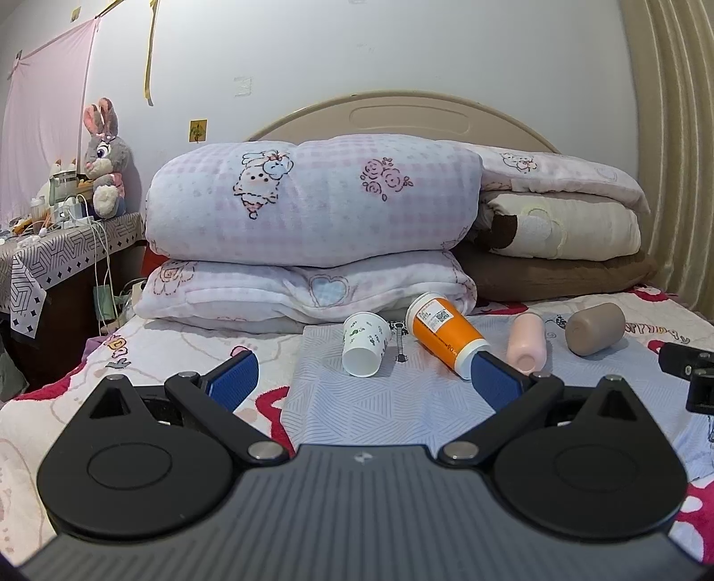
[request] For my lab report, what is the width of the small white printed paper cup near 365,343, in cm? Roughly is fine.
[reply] 6 cm.
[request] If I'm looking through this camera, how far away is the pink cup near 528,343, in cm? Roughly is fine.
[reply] 41 cm.
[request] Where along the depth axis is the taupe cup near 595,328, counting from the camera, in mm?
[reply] 422 mm.
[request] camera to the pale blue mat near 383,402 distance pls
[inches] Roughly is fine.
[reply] 16 in.
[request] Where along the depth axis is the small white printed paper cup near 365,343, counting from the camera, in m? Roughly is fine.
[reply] 0.44 m.
